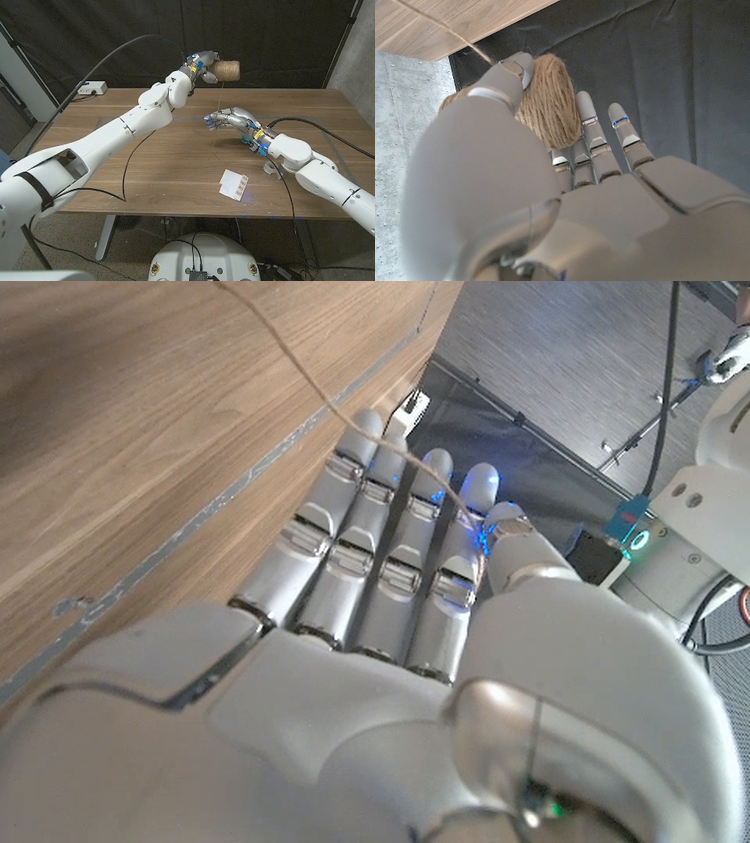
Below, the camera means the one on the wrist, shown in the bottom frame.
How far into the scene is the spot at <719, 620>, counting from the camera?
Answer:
1.509m.
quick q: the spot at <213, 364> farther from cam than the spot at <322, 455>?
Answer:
Nope.
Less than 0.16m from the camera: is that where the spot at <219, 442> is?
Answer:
Nope.
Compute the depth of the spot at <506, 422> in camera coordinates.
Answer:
0.995m.
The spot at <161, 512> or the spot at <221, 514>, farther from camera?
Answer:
The spot at <221, 514>.
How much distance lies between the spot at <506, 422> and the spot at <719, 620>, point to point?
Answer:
1.457m.
